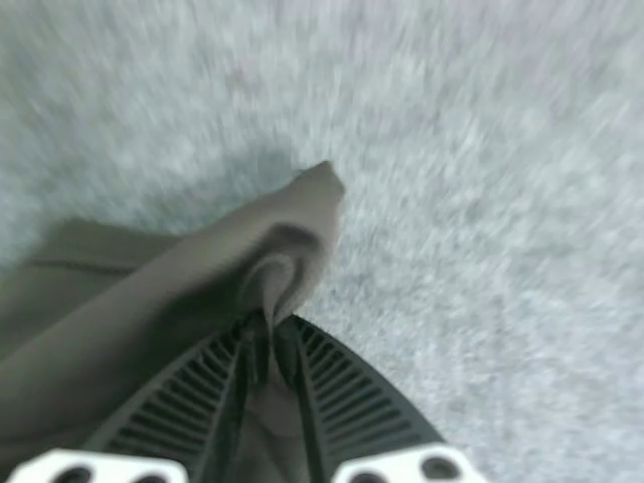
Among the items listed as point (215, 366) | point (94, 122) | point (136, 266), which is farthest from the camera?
point (94, 122)

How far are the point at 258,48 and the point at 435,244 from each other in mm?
93

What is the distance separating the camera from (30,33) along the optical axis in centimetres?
16.1

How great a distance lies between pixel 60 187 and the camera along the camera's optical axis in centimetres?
15.2

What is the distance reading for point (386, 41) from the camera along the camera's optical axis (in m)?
0.166

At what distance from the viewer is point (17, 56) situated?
159mm

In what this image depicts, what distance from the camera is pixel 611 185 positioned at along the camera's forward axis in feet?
0.526

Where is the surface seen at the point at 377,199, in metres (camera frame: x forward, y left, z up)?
(0.156, -0.021, 0.012)

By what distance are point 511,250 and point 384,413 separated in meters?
0.090

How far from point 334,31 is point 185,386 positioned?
13.1 cm

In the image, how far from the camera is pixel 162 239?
14.8 centimetres

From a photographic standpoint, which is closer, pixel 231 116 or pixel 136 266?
pixel 136 266

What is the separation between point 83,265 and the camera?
0.445 feet

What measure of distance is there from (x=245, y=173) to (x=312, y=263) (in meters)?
0.042

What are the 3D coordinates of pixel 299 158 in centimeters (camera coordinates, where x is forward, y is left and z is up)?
(15.7, 0.5, 2.7)

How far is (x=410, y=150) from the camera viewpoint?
159mm

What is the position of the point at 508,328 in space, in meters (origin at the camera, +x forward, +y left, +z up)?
(0.150, -0.063, -0.030)

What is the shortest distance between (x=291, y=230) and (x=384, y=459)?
7.1 centimetres

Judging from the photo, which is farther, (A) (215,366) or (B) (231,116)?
(B) (231,116)

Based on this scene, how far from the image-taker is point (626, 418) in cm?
14.7

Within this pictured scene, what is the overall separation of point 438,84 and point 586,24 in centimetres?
6.3

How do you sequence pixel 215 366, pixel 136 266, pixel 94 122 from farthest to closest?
pixel 94 122 → pixel 136 266 → pixel 215 366
